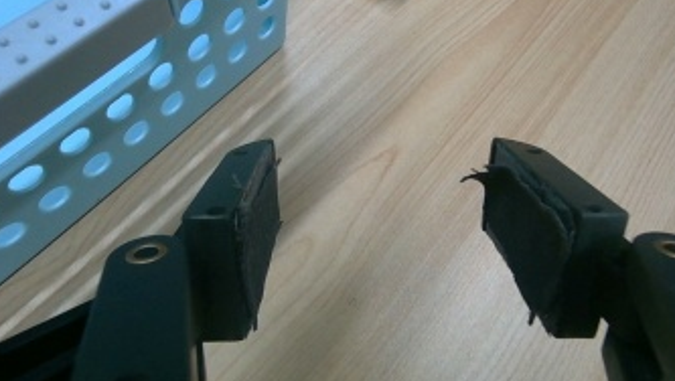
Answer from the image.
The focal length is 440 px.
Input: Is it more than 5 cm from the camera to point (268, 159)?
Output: yes
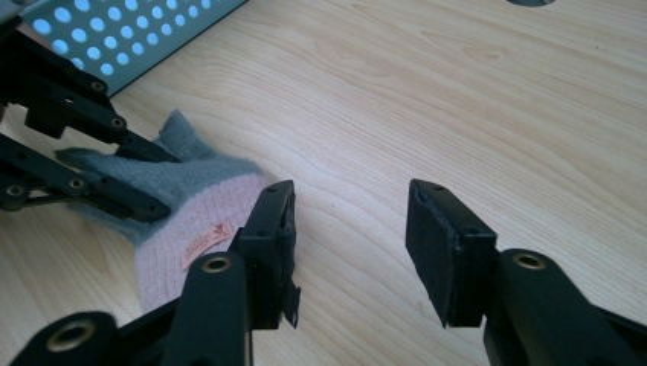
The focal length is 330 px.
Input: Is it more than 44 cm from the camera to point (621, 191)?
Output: no
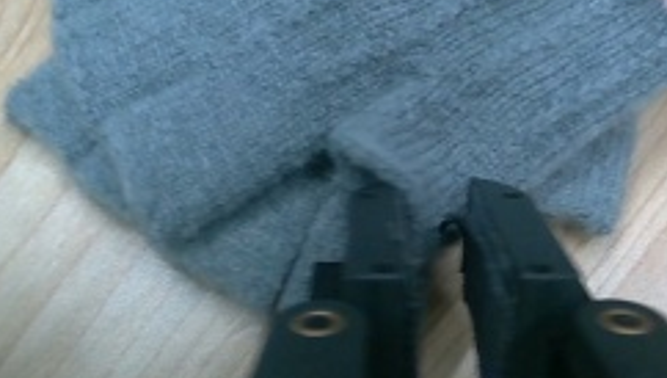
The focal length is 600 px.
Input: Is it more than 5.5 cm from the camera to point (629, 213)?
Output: yes
